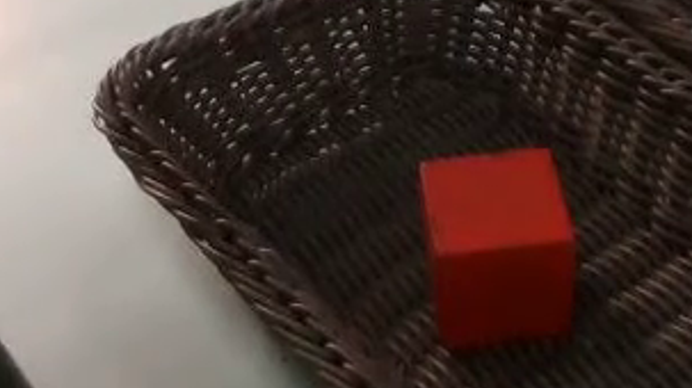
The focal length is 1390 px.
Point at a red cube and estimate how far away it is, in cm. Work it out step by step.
Location: (499, 227)
Opposite edges: (491, 155), (513, 339)
Apparent size = sqrt((513 - 491)^2 + (339 - 155)^2) = 185 px
Actual size: about 6.7 cm
Depth = focal length * actual size / apparent size = 1390 * 6.7 / 185 = 50.3 cm
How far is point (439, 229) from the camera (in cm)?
47.7
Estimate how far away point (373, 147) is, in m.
0.589
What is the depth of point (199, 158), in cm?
56.9
